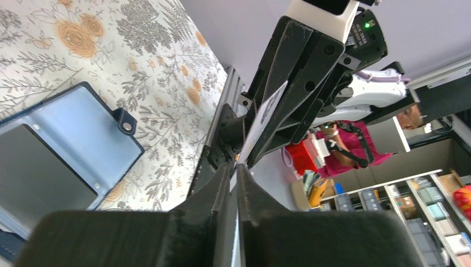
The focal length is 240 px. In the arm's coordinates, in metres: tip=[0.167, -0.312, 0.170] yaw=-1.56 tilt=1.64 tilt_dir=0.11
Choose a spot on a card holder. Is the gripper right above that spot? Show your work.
Card holder: at (84, 130)
Spot straight below the gripper: (81, 229)
Offset right in the image: about -0.047 m
Offset up in the image: about 0.080 m
Image right, in the arm's axes = (cos(yaw), sin(yaw)) = (cos(-1.56), sin(-1.56)) = (0.011, -1.000)
Image up, in the arm's axes = (-sin(yaw), cos(yaw)) = (1.000, 0.011)
Move = offset right * image right + offset up * image up = -0.047 * (0.011, -1.000) + 0.080 * (1.000, 0.011) = (0.079, 0.048) m
New position = tip + move = (0.167, -0.312) + (0.079, 0.048) = (0.246, -0.264) m
Distance to move = sqrt(0.079^2 + 0.048^2) = 0.092 m
Lined up (within 0.02 m)? 0.092 >= 0.02, so no
